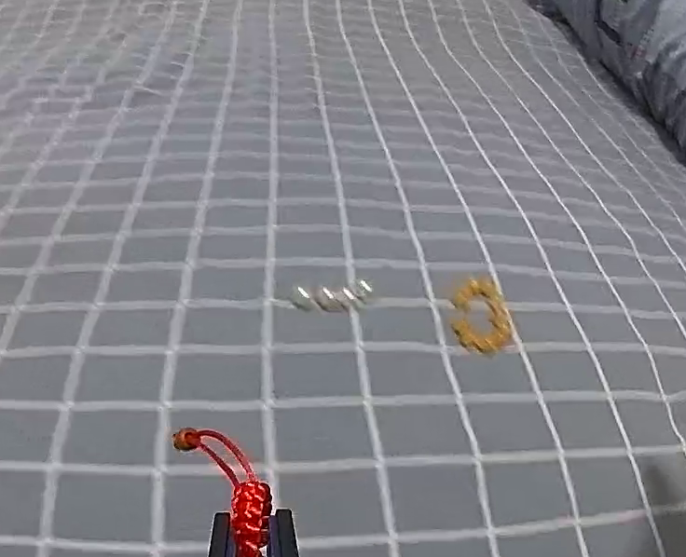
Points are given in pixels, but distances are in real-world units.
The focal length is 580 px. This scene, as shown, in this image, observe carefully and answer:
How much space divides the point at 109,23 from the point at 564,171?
0.634m

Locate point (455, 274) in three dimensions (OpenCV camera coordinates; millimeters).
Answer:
(74, -4, 375)

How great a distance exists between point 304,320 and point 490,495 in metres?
0.139

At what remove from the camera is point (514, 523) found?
0.797ft

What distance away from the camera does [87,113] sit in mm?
517

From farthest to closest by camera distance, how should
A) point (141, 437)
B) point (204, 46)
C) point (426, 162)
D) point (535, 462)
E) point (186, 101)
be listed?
point (204, 46) → point (186, 101) → point (426, 162) → point (535, 462) → point (141, 437)

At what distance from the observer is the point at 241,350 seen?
0.297 meters

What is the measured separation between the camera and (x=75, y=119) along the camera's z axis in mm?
506

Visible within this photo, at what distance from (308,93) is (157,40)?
25.2 cm

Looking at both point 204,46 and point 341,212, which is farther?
point 204,46

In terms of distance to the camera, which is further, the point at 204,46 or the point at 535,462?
the point at 204,46

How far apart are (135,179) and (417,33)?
53.3 centimetres

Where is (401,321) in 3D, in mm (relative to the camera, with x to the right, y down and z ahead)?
(34, 24, 332)

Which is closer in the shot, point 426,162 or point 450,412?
point 450,412

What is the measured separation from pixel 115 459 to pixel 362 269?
194 mm

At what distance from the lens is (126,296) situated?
12.56 inches

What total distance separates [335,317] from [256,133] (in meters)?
0.245

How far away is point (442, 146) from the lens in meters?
0.534

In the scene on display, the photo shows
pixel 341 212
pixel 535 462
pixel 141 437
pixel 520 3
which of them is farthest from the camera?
pixel 520 3

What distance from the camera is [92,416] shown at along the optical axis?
0.249 metres

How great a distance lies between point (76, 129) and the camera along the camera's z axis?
49.1 centimetres

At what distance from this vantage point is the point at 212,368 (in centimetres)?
28.5

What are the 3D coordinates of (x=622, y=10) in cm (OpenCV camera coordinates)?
(41.1, -40.4, 69.8)
